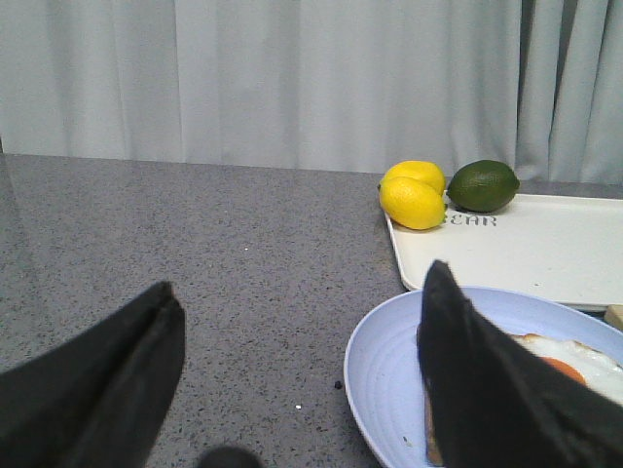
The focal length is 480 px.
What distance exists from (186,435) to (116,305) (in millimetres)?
162

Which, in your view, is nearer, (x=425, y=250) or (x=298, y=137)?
(x=425, y=250)

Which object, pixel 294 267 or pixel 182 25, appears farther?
pixel 182 25

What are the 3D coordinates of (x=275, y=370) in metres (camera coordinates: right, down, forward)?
(-0.027, 0.115, 0.350)

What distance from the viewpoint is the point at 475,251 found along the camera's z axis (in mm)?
530

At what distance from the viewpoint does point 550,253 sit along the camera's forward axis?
0.532 meters

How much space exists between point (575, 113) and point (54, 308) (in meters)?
0.719

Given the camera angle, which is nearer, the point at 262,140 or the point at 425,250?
the point at 425,250

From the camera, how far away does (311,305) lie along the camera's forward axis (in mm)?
426

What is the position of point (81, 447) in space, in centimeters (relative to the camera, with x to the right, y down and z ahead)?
(-3.3, 3.3, 6.8)

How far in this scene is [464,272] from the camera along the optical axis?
1.591 ft

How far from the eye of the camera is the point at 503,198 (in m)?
0.601

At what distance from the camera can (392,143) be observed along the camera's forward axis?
2.459 ft

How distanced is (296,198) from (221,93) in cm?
20.4

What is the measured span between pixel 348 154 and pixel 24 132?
1.675 ft

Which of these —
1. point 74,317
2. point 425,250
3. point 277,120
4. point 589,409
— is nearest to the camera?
point 589,409

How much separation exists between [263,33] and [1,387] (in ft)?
2.210

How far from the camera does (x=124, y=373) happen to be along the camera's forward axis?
0.256ft

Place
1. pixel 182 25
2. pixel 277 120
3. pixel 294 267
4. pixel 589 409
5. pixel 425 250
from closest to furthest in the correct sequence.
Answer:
pixel 589 409, pixel 294 267, pixel 425 250, pixel 182 25, pixel 277 120

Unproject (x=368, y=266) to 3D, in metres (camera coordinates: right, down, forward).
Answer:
(0.058, 0.056, 0.493)

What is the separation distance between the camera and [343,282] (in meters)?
0.464

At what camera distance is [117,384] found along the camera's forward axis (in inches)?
2.99

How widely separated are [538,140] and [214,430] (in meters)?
0.642
